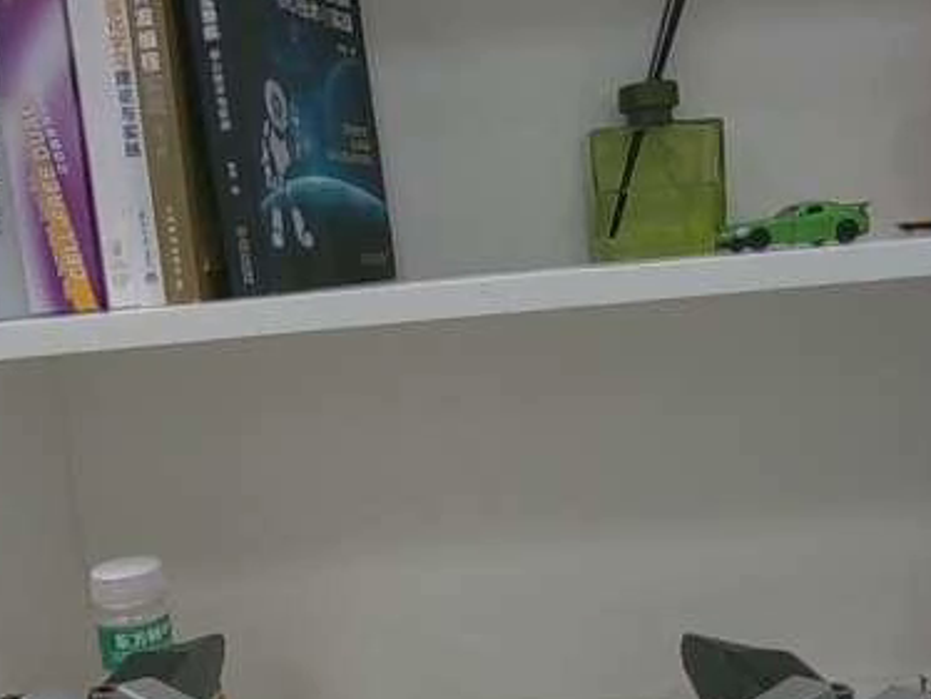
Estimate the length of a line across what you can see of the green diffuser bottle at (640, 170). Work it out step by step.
Real span ≈ 8.8 cm
Opposite edges: (591, 170), (723, 170)
Apparent span = 723 - 591 = 132 px
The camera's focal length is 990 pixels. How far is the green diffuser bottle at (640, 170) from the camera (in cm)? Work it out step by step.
Distance from the camera = focal length * real span / apparent span = 990 * 8.8 / 132 = 66.0 cm
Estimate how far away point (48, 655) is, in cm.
66.5
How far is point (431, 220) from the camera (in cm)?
70.1
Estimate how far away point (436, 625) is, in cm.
75.6
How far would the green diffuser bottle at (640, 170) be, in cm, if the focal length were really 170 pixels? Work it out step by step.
Distance from the camera = focal length * real span / apparent span = 170 * 8.8 / 132 = 11.3 cm
